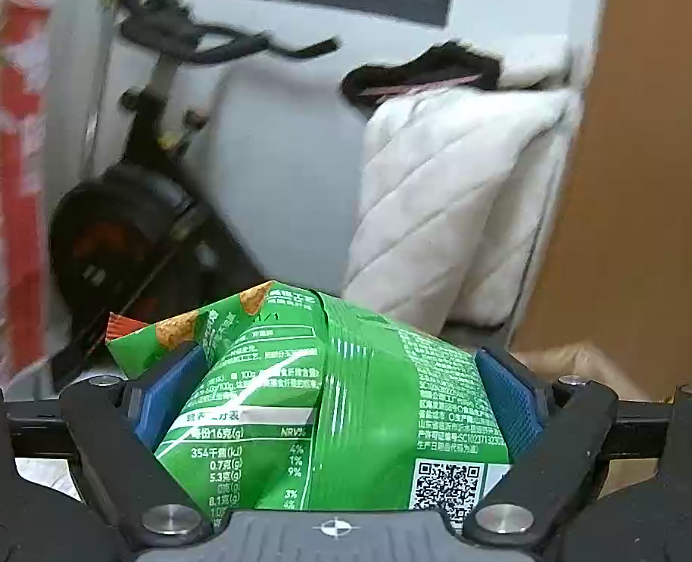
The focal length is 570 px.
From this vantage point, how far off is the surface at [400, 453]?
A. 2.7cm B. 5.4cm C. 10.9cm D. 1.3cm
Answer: C. 10.9cm
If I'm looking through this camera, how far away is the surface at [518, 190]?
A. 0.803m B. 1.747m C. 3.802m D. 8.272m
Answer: A. 0.803m
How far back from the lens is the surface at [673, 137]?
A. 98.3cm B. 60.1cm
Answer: B. 60.1cm
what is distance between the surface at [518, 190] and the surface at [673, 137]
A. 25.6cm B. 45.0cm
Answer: A. 25.6cm
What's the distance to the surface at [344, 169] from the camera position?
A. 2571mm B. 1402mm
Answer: B. 1402mm
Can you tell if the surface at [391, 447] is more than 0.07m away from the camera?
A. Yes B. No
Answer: A. Yes
